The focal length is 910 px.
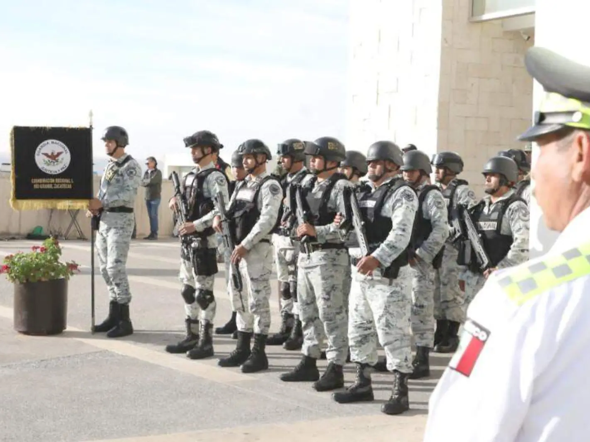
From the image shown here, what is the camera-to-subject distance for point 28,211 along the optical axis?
22.1 metres

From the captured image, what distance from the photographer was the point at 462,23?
15074 mm

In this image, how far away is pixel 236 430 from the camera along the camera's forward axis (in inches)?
234

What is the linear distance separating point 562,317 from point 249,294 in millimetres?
6856

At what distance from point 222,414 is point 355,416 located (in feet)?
3.11

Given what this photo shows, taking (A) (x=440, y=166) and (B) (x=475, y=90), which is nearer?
(A) (x=440, y=166)

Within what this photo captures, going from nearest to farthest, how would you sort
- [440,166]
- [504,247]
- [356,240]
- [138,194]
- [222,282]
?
[356,240]
[504,247]
[440,166]
[222,282]
[138,194]

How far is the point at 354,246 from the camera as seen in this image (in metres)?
7.12

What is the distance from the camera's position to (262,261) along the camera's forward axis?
8200mm

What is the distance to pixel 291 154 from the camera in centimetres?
897

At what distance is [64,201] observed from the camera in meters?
10.1

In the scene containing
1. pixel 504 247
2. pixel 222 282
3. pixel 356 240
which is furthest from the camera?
pixel 222 282

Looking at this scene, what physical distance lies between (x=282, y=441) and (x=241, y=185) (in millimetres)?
3376

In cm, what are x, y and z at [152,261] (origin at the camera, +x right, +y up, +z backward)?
(-273, -77, -1763)

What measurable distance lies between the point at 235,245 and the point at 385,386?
1.88m

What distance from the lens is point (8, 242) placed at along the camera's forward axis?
70.4 feet

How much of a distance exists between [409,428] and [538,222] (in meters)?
1.70

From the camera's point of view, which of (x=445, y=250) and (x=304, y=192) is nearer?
(x=304, y=192)

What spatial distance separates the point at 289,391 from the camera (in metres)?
7.29

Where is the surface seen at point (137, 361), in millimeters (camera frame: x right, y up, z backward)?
(-1430, -1282, -8358)

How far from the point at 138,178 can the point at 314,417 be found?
171 inches

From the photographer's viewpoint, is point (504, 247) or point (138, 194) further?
point (138, 194)

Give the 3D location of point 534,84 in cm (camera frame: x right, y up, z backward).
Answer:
(168, 95, -632)
